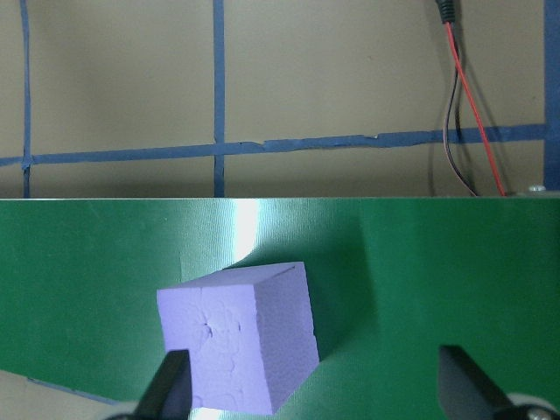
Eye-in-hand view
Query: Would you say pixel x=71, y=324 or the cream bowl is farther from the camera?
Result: I can't tell, because I don't see any cream bowl.
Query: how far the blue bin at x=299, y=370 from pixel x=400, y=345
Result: I don't see a blue bin.
